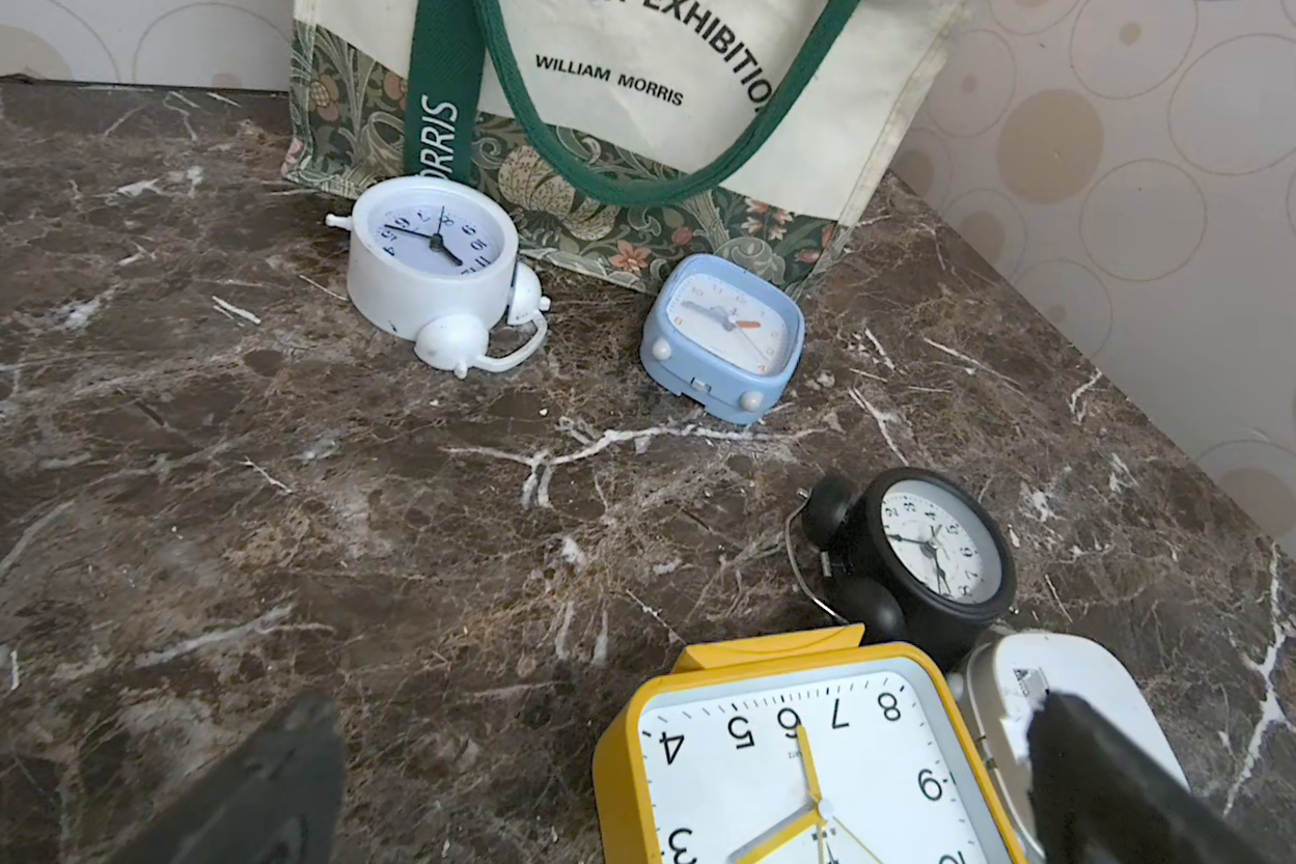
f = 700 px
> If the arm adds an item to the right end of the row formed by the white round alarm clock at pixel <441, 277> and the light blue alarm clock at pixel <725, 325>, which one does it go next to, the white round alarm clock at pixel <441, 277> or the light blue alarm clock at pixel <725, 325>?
The light blue alarm clock.
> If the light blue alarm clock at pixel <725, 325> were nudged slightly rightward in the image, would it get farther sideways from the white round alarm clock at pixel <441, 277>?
Yes.
